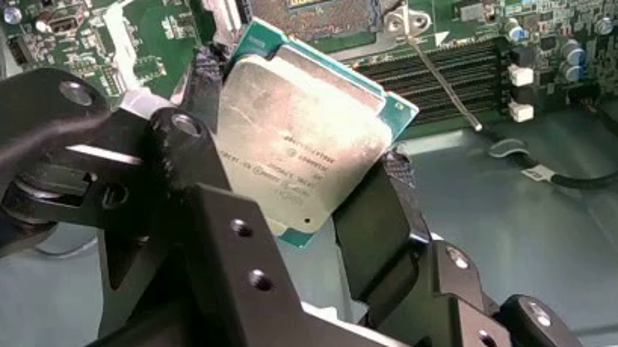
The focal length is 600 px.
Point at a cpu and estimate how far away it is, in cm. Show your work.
Position in the image: (301, 133)
Opposite edges: (219, 97), (362, 179)
Size in pixels = sqrt((362 - 219)^2 + (179 - 97)^2) = 165 px
True size ≈ 4.1 cm
Distance = focal length * true size / size in pixels = 600 * 4.1 / 165 = 14.9 cm
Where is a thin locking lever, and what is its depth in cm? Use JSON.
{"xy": [443, 83], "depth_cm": 29.1}
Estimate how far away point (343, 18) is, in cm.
27.1
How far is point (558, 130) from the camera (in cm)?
29.0
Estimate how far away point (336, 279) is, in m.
0.250
